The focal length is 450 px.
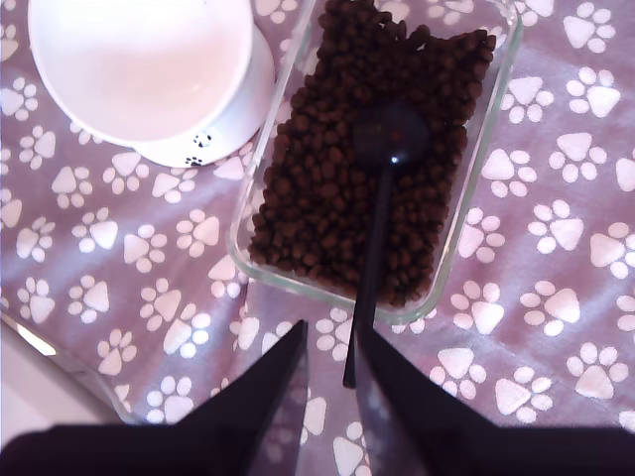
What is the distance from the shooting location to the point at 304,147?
0.256 m

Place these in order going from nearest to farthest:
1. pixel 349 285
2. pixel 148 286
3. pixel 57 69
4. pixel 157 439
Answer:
pixel 157 439
pixel 349 285
pixel 57 69
pixel 148 286

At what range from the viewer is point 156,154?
12.32 inches

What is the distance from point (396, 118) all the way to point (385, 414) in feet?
0.604

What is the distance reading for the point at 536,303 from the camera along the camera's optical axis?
0.272 meters

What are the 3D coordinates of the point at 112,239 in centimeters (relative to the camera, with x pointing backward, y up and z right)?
(-31.7, 0.1, -14.9)

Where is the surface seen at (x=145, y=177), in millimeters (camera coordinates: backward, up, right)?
(-322, 45, -128)

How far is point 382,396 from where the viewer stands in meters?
0.092

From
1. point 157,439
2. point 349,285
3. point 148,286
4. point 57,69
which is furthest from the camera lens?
point 148,286

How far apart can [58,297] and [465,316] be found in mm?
278

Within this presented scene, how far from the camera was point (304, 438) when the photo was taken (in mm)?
281

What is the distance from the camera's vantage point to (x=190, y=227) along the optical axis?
311 millimetres

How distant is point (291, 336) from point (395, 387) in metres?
0.035

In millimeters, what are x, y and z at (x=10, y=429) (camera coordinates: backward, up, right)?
(-308, -130, -216)

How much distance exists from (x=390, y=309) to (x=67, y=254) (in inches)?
9.25

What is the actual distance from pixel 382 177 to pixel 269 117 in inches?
2.79

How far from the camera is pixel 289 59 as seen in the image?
25.2 cm

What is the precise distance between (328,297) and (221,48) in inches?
6.01

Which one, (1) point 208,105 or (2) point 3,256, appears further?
(2) point 3,256

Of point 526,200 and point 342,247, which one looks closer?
point 342,247

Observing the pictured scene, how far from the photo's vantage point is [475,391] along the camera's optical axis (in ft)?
0.893

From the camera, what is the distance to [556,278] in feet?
0.893

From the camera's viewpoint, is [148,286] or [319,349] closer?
[319,349]
